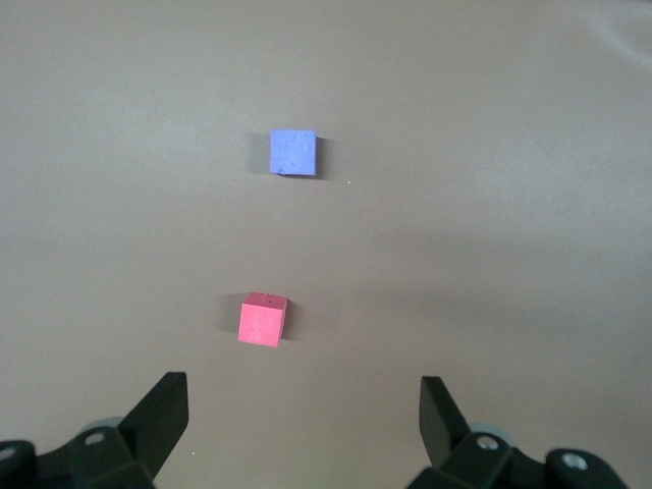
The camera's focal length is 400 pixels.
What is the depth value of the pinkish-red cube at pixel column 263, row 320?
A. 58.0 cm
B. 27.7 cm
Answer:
A. 58.0 cm
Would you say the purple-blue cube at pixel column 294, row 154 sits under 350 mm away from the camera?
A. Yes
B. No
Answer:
B. No
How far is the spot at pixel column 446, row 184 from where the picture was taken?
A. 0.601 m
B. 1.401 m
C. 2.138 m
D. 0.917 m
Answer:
A. 0.601 m
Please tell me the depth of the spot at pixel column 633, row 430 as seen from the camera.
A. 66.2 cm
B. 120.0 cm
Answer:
A. 66.2 cm
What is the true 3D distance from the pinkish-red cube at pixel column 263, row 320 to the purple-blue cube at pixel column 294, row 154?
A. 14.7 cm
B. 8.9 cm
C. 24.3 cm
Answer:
C. 24.3 cm
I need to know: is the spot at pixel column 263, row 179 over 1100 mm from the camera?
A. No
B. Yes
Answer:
A. No
